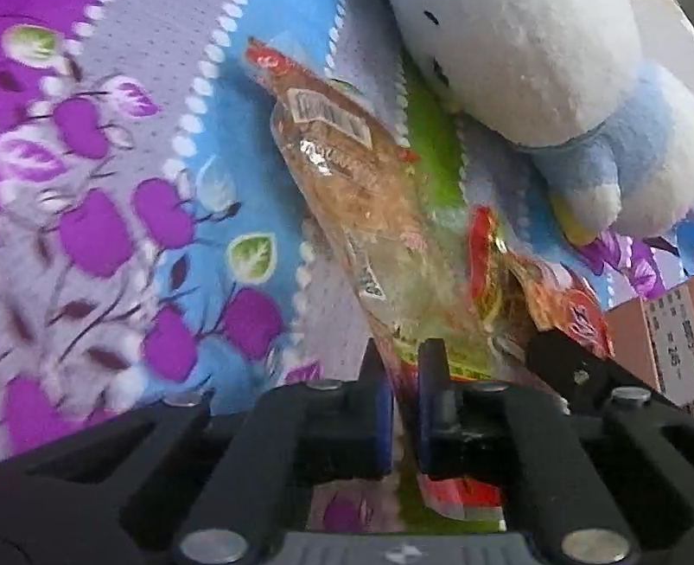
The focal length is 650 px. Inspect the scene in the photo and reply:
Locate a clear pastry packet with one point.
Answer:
[357,171]

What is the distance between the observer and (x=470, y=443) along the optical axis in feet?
0.326

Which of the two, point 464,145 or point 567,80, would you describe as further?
point 464,145

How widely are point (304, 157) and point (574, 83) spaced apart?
146mm

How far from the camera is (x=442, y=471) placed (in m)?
0.103

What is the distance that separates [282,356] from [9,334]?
0.084 m

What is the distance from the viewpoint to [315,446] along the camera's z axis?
0.315 feet

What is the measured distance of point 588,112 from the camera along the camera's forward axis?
0.284 m

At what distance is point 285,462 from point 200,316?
9.6 cm

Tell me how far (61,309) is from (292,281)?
7.9cm

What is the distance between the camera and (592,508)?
68mm

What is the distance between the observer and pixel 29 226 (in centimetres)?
14.0

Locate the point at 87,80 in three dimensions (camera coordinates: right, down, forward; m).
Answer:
(-0.075, -0.055, 0.168)

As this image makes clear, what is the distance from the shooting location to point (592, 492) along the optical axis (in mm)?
71

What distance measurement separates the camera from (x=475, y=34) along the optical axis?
0.262 meters

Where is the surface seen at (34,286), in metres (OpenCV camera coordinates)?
(-0.071, 0.003, 0.135)

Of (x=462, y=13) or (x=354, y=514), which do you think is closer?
(x=354, y=514)

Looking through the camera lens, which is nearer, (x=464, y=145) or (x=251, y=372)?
(x=251, y=372)
